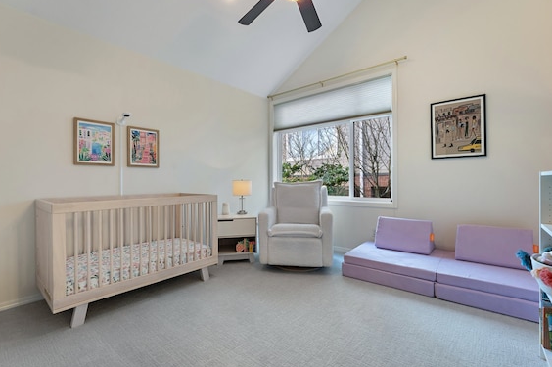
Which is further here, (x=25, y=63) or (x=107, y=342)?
(x=25, y=63)

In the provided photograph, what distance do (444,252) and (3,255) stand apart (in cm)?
416

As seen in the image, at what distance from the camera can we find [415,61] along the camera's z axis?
313 cm

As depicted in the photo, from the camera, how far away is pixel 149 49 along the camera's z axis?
113 inches

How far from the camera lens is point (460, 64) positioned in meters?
2.86

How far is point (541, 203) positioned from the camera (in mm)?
1587

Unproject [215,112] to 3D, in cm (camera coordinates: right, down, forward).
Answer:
(-88, -103, 368)

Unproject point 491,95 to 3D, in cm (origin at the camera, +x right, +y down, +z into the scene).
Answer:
(220, -90, 271)

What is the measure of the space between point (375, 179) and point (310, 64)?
2027 mm

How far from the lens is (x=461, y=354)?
5.25ft

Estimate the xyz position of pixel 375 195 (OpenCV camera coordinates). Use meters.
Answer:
(1.36, 0.16, 3.59)

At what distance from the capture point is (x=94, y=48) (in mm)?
2516

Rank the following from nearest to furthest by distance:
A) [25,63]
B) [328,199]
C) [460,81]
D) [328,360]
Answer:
[328,360]
[25,63]
[460,81]
[328,199]

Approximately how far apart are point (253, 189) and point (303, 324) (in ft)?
8.45

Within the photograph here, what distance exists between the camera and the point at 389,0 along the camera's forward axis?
10.8 ft

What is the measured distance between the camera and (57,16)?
7.33 feet

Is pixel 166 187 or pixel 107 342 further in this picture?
pixel 166 187

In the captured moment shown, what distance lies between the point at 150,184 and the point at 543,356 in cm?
350

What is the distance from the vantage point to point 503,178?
106 inches

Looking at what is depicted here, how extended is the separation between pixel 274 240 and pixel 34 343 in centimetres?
209

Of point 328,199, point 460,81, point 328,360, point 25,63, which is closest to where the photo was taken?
point 328,360

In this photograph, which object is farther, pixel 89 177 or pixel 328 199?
pixel 328 199

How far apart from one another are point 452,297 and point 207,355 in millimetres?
2032
